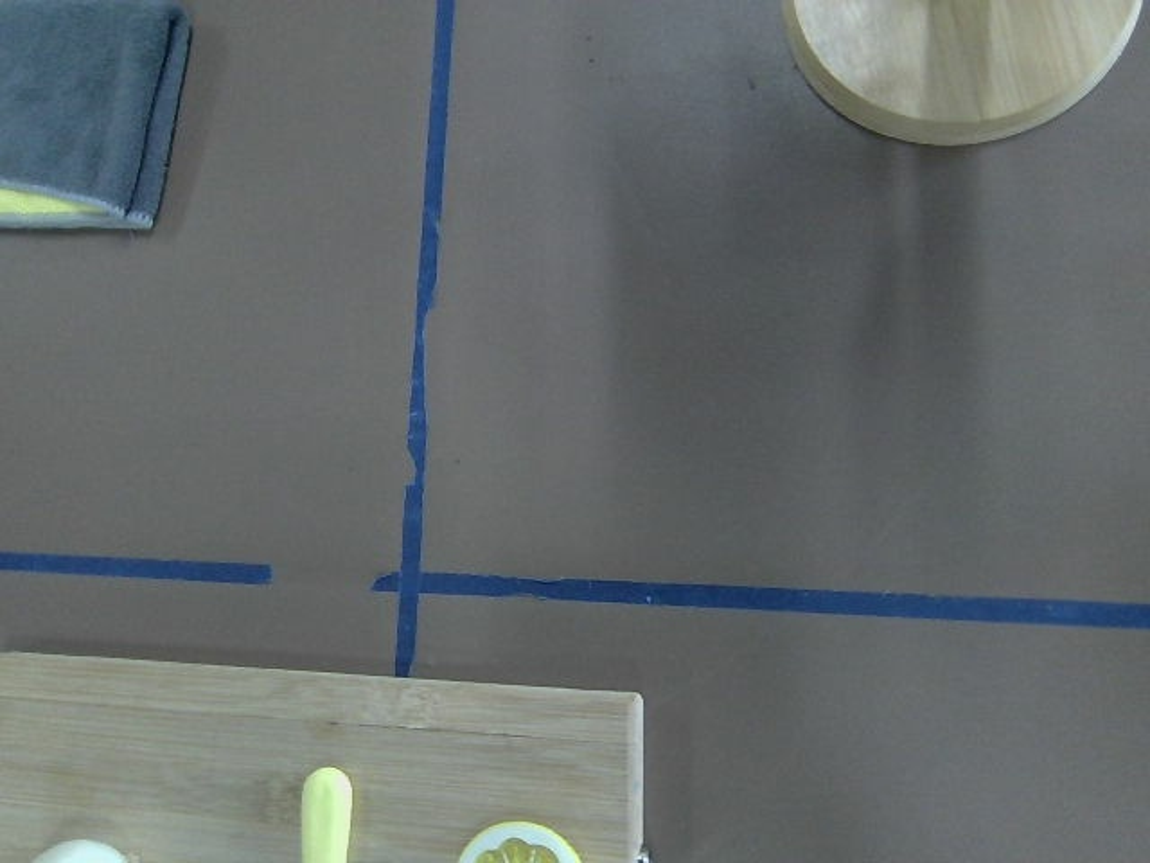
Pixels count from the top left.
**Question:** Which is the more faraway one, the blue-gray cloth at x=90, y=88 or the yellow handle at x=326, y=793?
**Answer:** the blue-gray cloth

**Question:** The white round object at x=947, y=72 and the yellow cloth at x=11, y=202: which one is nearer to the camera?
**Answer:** the white round object

